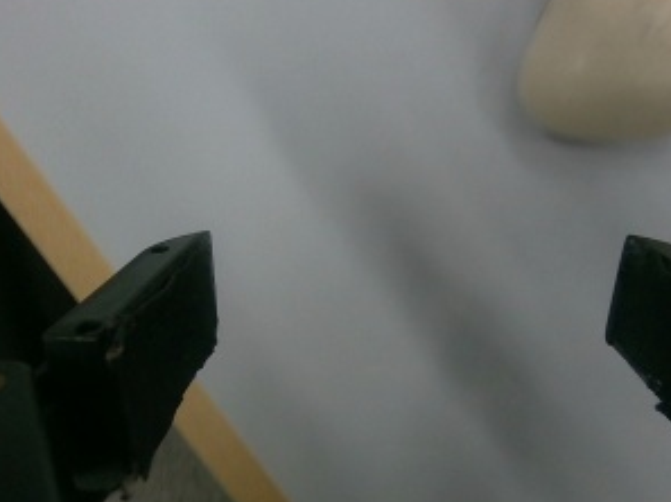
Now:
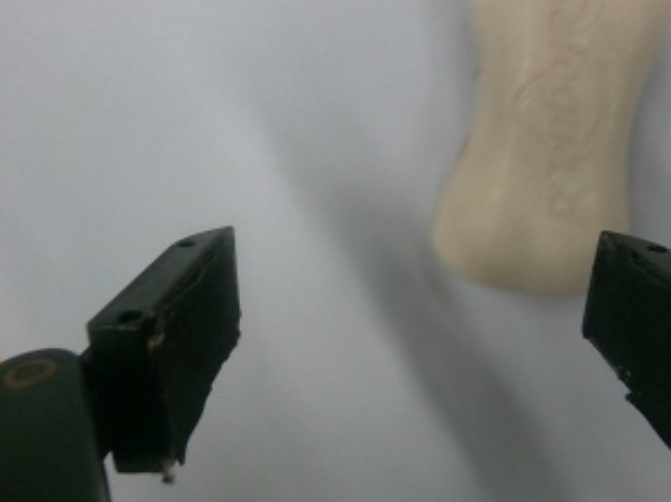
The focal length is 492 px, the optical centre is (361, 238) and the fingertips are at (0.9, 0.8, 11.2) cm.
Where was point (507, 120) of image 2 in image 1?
out of view
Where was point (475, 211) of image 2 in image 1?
[563, 55]
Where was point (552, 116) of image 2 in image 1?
out of view
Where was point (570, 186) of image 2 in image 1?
[658, 20]
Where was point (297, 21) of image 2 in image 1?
out of view
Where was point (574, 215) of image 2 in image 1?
[665, 45]
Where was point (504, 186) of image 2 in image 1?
[596, 21]
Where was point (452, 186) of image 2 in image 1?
[535, 42]
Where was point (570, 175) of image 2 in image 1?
[657, 9]
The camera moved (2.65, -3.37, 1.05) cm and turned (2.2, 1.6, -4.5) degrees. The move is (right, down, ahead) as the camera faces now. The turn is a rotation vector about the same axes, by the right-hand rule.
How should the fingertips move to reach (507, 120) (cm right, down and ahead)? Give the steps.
Match in image 1: out of view, so can't triangulate
Depth ≈ 12.3 cm
Right of the camera = (x - centre x) · depth / focal length = (507 - 361) · 12.3 / 492 = 3.7 cm
Down from the camera = (y - centre y) · depth / focal length = (120 - 238) · 12.3 / 492 = -3.0 cm
From the fingertips = (right, down, depth) - fingertips = (3.7, -3.0, 12.3) - (0.9, 0.8, 11.2) = (2.8, -3.8, 1.1) cm
Between the fingers? no
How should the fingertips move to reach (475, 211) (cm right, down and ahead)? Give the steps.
Match in image 1: (563, 55)
Lens distortion: small
With the camera's turn undone = (563, 55) rotated by (-2.2, -1.6, 4.5) degrees = (557, 93)
Parallax in y = 93 - 211 = -118 px
Pixels from centre = 93 - 238 = -145 px
Depth = (focal length · move down - pixels from centre · move ahead) / parallax = (492 · (-3.37) - (-145) · 1.05) / (-118) = (-1658.04 - (-152.25)) / (-118) = -1505.79 / (-118) = 12.8 cm
Right of the camera = (x - centre x) · depth / focal length = (475 - 361) · 12.8 / 492 = 3.0 cm
Down from the camera = (y - centre y) · depth / focal length = (211 - 238) · 12.8 / 492 = -0.7 cm
From the fingertips = (right, down, depth) - fingertips = (3.0, -0.7, 12.8) - (0.9, 0.8, 11.2) = (2.1, -1.5, 1.6) cm
Between the fingers? no
